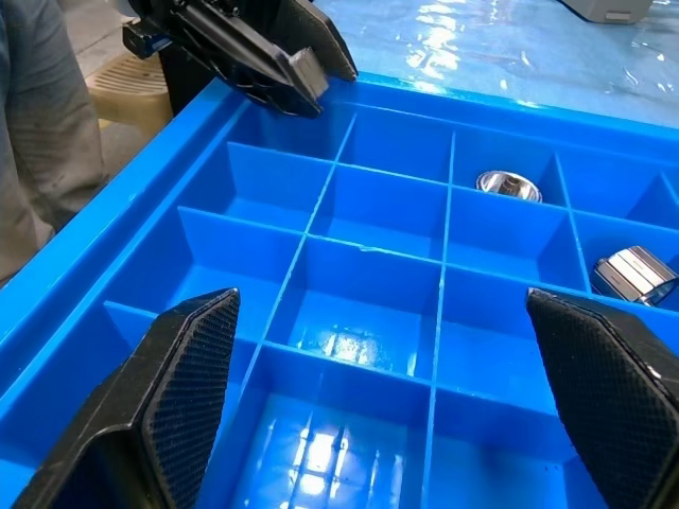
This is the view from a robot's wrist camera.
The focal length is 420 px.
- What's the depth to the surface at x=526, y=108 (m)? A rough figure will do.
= 0.20
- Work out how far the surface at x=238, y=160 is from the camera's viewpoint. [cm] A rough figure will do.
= 20
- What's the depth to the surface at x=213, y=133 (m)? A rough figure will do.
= 0.19
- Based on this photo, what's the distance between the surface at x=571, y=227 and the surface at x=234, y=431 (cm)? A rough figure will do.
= 15
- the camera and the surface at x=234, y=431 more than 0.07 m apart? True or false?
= True.
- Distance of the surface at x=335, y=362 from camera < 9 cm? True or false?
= False.
